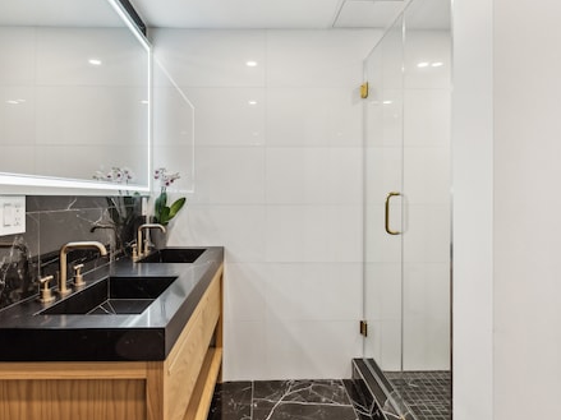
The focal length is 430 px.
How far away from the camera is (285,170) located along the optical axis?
9.65 ft

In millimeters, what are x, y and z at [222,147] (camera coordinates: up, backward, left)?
(420, -2915, 391)

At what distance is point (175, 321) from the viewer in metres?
1.26

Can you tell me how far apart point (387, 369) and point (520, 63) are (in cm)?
191

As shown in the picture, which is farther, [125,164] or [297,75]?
[297,75]

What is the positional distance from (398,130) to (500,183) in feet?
4.16

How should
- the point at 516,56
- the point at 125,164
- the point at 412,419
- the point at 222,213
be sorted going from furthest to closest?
the point at 222,213, the point at 125,164, the point at 412,419, the point at 516,56

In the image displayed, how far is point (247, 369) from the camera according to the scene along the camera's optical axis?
2913 millimetres

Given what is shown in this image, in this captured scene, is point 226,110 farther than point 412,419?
Yes

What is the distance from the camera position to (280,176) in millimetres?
2940

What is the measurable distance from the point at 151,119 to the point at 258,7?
98 cm

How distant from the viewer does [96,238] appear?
2056 millimetres

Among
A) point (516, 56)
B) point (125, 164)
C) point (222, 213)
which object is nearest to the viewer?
point (516, 56)

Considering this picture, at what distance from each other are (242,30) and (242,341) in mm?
2110

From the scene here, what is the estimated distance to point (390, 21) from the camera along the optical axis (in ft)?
9.53

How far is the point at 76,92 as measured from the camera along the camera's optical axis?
71.4 inches

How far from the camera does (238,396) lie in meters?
2.68

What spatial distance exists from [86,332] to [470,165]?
1.14 m

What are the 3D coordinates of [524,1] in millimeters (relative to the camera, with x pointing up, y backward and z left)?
(488, -1063, -571)

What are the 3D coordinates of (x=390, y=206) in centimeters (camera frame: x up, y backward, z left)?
(2, -246, -61)

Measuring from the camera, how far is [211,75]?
9.58ft

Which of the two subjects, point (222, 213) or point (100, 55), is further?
point (222, 213)

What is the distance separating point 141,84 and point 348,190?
4.91 feet
